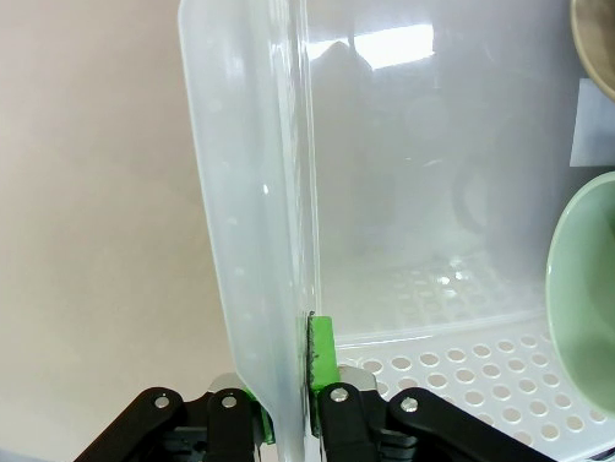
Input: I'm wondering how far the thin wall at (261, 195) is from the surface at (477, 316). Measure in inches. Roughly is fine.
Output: Roughly 8 in in a straight line.
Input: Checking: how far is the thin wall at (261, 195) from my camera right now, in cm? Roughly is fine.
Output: 8 cm from the camera.
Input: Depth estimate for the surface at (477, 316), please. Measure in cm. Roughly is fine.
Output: 23 cm from the camera.
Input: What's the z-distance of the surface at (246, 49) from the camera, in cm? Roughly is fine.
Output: Depth: 7 cm.
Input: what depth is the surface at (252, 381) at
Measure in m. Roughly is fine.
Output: About 0.10 m.
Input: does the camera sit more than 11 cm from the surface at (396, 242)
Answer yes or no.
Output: yes
